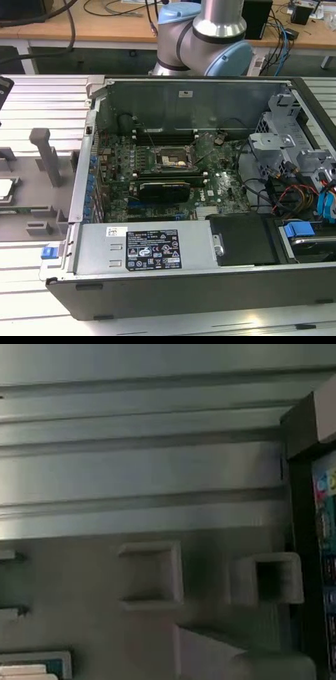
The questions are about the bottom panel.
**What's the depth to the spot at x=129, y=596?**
31.0 cm

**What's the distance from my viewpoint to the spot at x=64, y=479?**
31.9 cm

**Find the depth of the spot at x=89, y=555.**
30.9 cm

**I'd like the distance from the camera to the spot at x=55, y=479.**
31.8 cm

